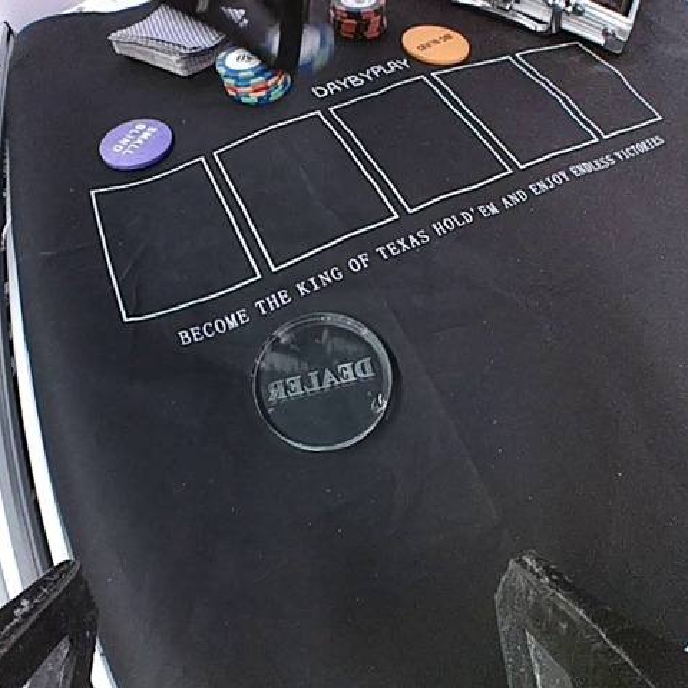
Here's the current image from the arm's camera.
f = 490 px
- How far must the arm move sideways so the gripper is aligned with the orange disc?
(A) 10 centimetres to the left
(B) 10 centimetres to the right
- (B)
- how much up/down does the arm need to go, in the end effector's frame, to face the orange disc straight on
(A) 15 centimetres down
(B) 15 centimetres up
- (B)
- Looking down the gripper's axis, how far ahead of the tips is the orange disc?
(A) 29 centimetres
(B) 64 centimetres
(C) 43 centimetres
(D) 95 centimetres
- (A)
